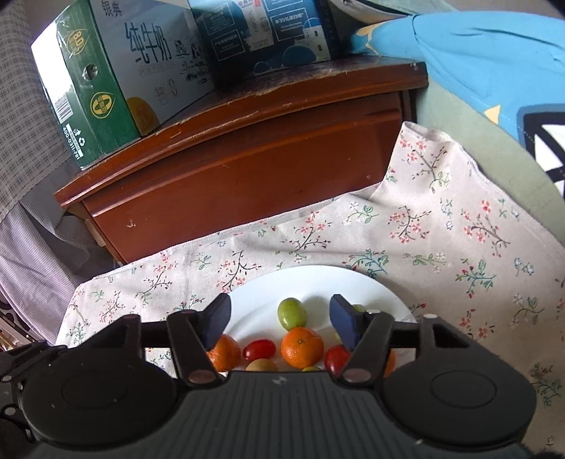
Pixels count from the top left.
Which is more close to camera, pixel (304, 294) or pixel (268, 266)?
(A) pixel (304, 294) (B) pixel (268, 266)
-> A
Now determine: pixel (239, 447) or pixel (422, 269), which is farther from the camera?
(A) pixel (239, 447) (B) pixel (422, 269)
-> B
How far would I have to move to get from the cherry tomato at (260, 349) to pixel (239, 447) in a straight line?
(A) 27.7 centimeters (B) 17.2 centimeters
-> B
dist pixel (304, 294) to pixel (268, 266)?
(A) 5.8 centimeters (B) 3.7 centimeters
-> A
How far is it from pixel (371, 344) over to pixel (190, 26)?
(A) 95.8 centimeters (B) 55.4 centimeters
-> B
